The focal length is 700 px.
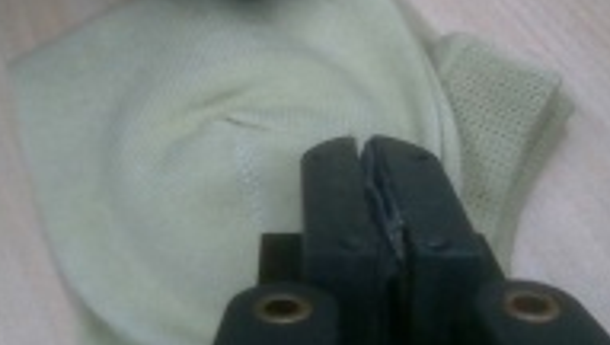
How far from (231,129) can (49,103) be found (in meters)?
0.047

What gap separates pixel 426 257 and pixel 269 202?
0.054m

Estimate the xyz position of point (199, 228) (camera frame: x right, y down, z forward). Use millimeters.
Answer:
(-18, 10, 122)

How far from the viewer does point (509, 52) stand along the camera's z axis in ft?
0.466

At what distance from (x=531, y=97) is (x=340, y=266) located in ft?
0.267

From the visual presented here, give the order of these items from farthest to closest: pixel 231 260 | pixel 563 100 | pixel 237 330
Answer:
1. pixel 563 100
2. pixel 231 260
3. pixel 237 330

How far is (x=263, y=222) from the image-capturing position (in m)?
0.119

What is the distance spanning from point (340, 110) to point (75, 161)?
0.192ft

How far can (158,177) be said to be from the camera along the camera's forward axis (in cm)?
13.8

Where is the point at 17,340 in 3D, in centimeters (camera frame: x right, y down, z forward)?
(-5.5, 3.2, 13.3)

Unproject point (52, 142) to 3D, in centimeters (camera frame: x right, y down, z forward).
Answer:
(-5.5, -0.7, 15.0)

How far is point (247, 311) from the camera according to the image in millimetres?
64

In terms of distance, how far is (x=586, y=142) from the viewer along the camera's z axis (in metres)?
0.133

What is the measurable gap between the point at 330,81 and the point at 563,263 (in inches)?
2.20

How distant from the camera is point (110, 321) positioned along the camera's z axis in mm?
123

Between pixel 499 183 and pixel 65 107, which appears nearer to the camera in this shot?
pixel 499 183

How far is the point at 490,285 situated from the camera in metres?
0.069

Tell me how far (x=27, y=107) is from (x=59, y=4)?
0.092 feet

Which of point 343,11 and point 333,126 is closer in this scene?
point 333,126

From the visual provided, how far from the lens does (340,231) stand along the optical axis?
0.075 metres

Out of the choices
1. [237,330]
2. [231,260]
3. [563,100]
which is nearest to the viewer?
[237,330]

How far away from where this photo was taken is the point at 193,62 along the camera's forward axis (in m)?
0.148

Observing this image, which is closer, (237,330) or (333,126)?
(237,330)
